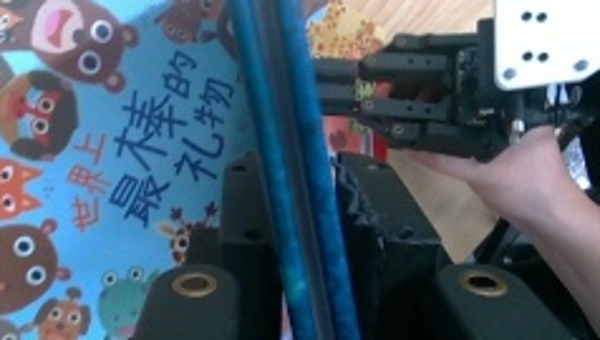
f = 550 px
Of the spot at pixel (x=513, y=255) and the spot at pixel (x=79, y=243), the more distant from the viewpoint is the spot at pixel (x=513, y=255).
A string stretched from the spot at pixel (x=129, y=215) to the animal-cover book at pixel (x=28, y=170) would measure 0.06m.
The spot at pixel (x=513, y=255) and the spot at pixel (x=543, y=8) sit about 0.30m from each other.
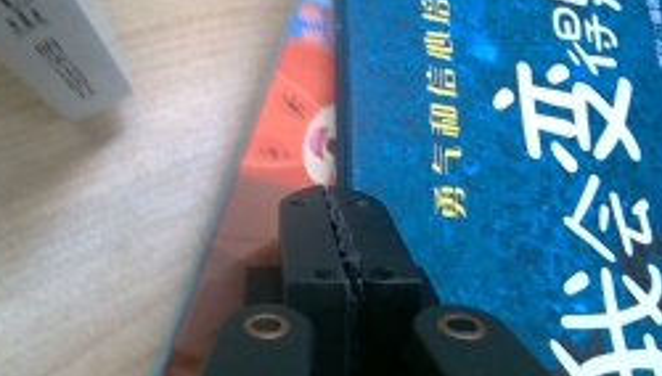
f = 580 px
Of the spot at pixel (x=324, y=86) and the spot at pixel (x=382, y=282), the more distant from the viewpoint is the spot at pixel (x=324, y=86).
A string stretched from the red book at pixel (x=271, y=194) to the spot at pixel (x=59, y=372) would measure 0.06m.
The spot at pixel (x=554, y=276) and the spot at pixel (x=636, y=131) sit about 0.05m from each other.
